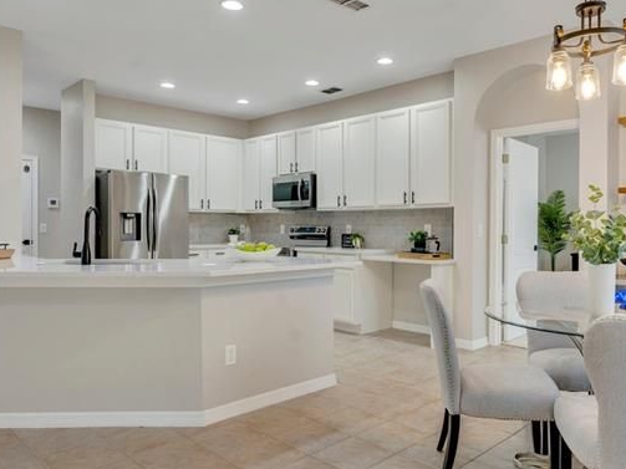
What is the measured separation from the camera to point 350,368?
4.28 meters

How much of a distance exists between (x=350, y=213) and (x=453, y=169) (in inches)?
71.7

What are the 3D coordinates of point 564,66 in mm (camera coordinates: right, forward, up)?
(1136, 2308, 754)

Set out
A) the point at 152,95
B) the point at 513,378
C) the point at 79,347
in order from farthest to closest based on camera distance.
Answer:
the point at 152,95 → the point at 79,347 → the point at 513,378

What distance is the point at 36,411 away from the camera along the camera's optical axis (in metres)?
3.19

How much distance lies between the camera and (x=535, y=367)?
2.45m

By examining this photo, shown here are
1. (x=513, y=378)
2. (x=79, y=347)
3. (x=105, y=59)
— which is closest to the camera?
(x=513, y=378)

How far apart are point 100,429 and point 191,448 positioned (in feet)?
2.08

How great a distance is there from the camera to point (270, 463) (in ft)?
8.62

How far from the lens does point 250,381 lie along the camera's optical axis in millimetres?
3361

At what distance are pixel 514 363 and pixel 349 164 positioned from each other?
3964 mm

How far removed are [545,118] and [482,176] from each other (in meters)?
0.75

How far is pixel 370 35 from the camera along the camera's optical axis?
4.35m

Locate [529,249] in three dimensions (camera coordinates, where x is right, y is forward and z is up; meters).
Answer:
(2.30, 5.45, -0.16)

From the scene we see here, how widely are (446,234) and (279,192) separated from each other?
233 centimetres

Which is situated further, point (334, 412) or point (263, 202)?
point (263, 202)

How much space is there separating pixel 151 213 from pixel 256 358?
326 centimetres

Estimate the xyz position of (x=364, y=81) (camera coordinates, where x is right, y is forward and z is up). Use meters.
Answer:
(0.58, 5.75, 1.65)

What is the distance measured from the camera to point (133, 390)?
3.17 metres

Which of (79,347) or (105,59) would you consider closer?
(79,347)

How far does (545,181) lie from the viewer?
7.60 metres

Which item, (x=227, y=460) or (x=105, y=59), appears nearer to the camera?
(x=227, y=460)

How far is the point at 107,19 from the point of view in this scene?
424 cm
